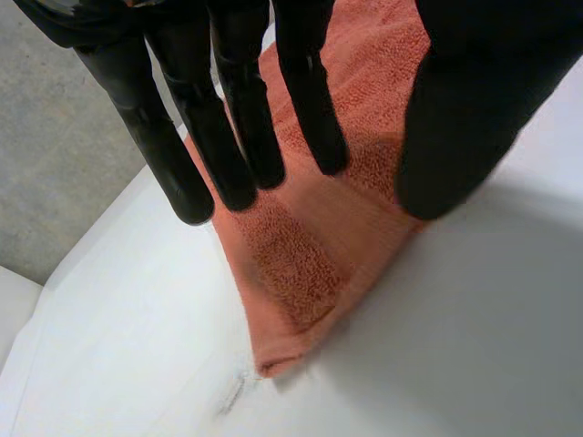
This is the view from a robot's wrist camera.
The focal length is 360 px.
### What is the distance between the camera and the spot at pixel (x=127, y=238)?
It's 38.2 cm away.

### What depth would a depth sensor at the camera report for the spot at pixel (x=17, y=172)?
I'd say 55.9 cm.

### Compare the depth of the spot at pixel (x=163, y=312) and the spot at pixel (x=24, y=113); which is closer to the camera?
The spot at pixel (x=163, y=312) is in front.

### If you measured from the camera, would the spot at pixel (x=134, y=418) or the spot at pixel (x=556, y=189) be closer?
the spot at pixel (x=556, y=189)

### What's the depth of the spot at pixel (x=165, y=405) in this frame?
I'd say 16.3 cm.

